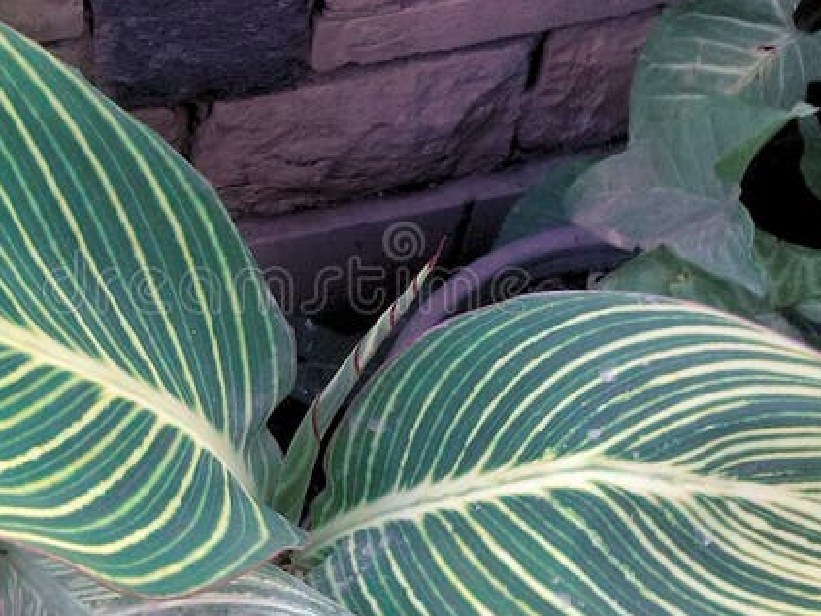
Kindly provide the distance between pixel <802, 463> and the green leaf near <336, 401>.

16.0 cm

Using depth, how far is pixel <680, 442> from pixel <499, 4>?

33.1 cm

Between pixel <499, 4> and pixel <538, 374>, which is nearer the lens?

pixel <538, 374>

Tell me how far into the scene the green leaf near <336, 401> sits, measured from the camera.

67.5 cm

